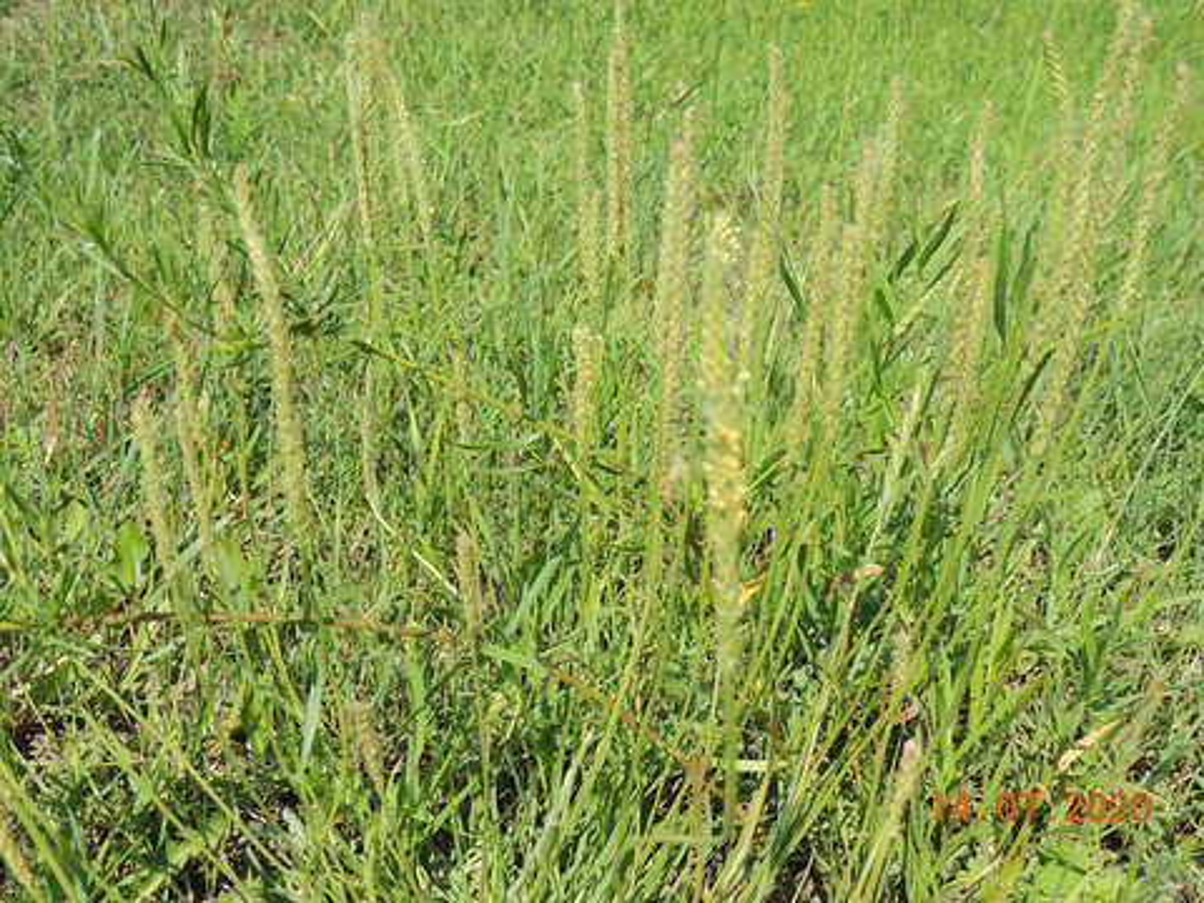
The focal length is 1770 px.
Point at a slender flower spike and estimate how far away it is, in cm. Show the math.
Location: (279, 357)
Edges: (244, 166), (304, 533)
Apparent size = √((304 - 244)² + (533 - 166)²) = 372 px
Actual size ≈ 14.1 cm
Depth = focal length · actual size / apparent size = 1770 · 14.1 / 372 = 67.1 cm
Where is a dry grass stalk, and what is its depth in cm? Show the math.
Location: (721, 495)
Edges: (716, 219), (731, 826)
Apparent size = √((731 - 716)² + (826 - 219)²) = 607 px
Actual size ≈ 18.5 cm
Depth = focal length · actual size / apparent size = 1770 · 18.5 / 607 = 53.9 cm
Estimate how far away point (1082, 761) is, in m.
0.903
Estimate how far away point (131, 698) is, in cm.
91.1
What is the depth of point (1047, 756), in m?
0.902
